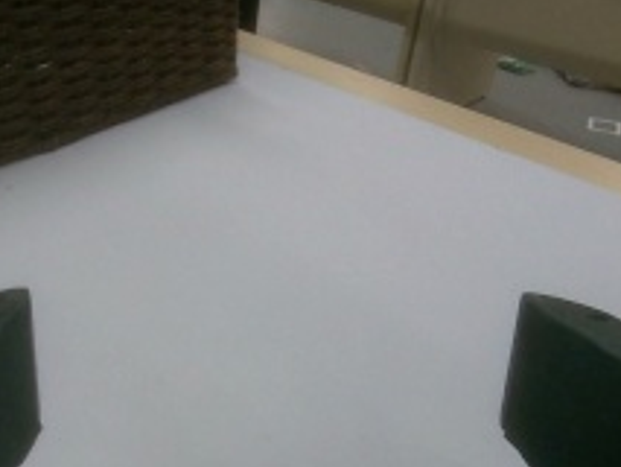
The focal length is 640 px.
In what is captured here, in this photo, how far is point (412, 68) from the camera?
185.5cm

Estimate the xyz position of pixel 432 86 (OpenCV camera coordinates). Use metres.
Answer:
(0.351, -0.432, 1.991)

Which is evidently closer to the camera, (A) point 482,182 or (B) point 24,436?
(B) point 24,436

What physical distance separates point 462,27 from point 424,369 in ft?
5.189

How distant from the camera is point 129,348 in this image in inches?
10.54

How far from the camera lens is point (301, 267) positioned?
1.090 feet

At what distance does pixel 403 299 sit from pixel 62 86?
9.88 inches

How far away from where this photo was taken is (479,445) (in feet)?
0.829

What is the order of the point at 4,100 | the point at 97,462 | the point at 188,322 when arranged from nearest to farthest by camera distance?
the point at 97,462 → the point at 188,322 → the point at 4,100

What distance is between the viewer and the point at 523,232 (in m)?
0.386

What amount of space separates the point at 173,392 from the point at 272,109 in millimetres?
288

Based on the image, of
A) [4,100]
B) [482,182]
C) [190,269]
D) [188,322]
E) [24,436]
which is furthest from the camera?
[482,182]

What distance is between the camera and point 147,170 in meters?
0.396

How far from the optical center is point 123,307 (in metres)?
0.288

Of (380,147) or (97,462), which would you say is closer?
(97,462)

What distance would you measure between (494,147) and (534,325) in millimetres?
399

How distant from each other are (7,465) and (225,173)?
1.086ft

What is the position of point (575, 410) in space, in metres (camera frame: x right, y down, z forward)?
(0.035, 0.024, 0.089)

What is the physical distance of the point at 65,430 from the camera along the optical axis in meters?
0.227

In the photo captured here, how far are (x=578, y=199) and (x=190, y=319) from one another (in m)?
0.266

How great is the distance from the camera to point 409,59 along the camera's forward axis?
184.4 centimetres

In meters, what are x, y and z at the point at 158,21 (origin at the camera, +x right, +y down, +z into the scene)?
(-0.106, -0.147, 0.440)

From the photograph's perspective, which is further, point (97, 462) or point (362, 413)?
point (362, 413)
